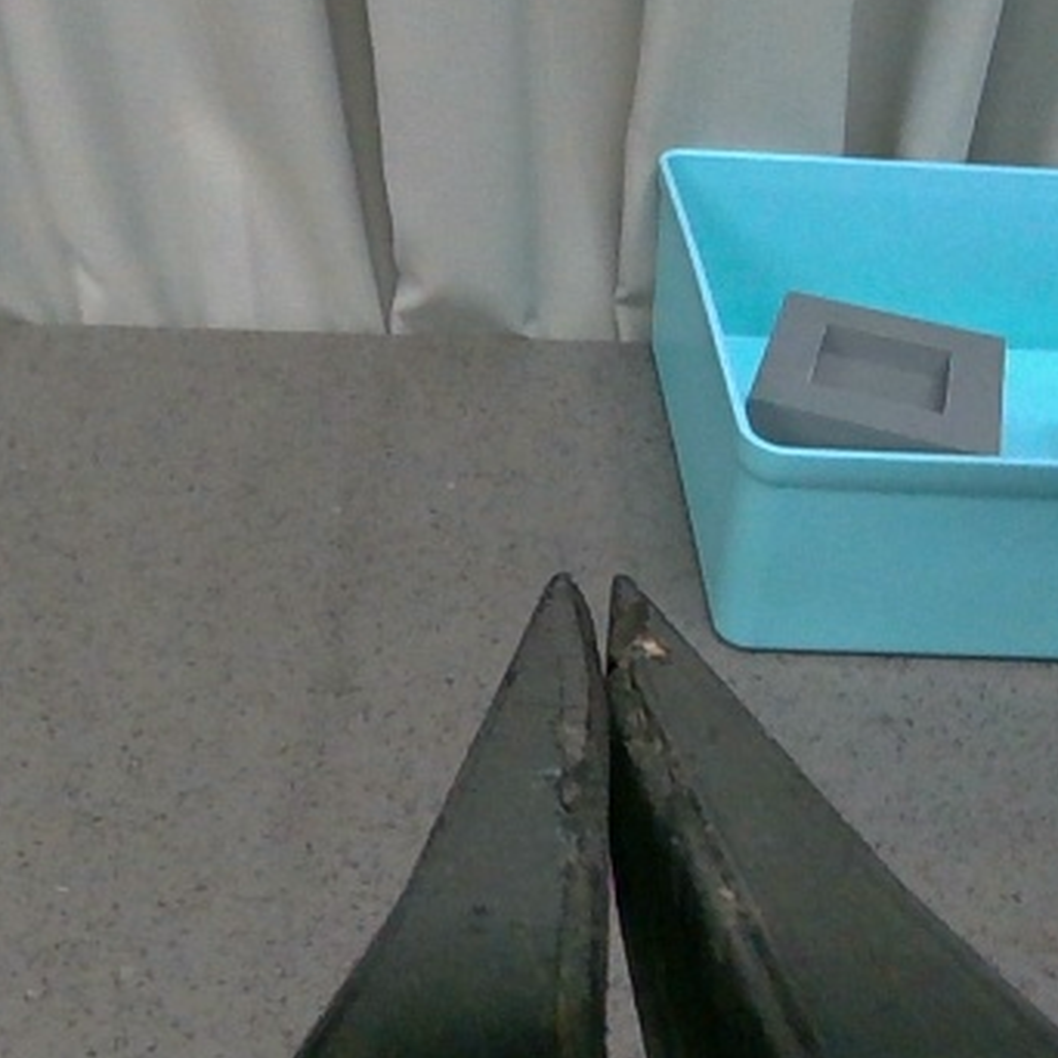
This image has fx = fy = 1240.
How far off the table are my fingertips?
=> 26.8 cm
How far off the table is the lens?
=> 33.9 cm
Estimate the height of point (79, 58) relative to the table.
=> 14.2 cm
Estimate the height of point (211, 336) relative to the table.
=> 0.0 cm
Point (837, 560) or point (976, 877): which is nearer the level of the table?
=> Point (976, 877)
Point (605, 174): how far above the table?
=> 8.8 cm
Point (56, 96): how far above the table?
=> 12.5 cm
